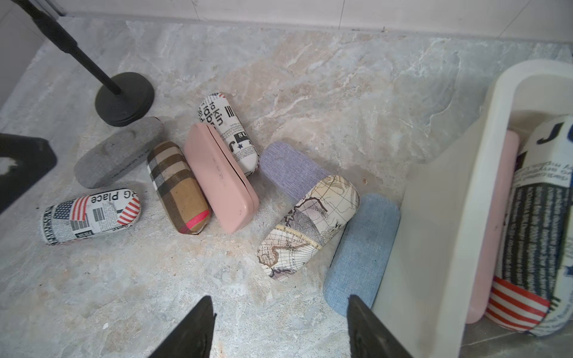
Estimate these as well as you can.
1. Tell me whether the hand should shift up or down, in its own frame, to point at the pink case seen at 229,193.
down
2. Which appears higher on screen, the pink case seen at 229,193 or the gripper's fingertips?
the pink case seen at 229,193
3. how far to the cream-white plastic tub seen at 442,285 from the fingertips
~0.108 m
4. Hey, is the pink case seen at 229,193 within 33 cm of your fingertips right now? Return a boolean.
true
